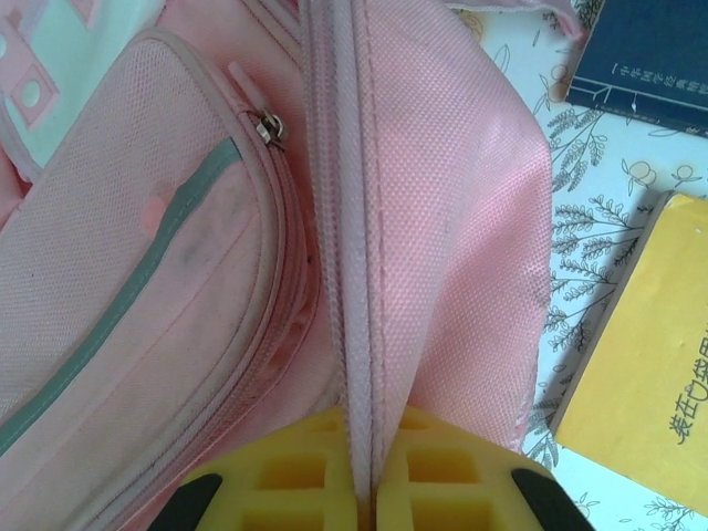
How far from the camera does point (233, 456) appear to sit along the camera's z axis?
0.069m

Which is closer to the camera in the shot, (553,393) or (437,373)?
(437,373)

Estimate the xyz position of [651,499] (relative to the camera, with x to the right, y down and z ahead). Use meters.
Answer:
(0.157, 0.125, 0.228)

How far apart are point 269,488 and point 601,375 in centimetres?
20.9

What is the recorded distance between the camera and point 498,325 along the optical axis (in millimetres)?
102

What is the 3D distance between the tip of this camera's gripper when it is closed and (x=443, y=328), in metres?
0.027

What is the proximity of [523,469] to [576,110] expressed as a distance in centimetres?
22.7

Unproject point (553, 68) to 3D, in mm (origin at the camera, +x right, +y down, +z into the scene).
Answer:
(109, -110, 237)

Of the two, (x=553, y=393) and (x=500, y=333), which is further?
(x=553, y=393)

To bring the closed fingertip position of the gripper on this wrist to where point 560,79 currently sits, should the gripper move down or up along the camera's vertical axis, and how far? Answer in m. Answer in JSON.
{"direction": "up", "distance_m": 0.138}

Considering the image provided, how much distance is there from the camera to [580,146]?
234 mm

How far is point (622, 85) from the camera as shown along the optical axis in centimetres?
21.8

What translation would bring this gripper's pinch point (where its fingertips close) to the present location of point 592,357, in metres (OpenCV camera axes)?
(0.120, 0.013, 0.128)

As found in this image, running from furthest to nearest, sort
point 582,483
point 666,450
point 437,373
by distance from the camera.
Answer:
1. point 582,483
2. point 666,450
3. point 437,373

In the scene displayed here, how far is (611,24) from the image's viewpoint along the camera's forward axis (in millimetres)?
215

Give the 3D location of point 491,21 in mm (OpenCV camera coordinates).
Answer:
(77, -141, 246)

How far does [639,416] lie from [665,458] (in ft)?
0.075

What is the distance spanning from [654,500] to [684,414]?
5.5cm

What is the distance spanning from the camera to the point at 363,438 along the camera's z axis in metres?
0.065

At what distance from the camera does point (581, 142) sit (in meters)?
0.234

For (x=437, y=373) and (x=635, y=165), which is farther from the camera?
(x=635, y=165)

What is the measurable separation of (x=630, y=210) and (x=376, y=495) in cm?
22.7

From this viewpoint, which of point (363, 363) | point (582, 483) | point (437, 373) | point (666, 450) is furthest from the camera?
point (582, 483)

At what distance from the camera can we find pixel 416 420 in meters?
0.080

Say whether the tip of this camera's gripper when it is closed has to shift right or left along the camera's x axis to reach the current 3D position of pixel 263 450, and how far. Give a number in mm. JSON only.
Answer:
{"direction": "left", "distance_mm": 17}

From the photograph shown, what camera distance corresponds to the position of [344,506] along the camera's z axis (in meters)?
0.056
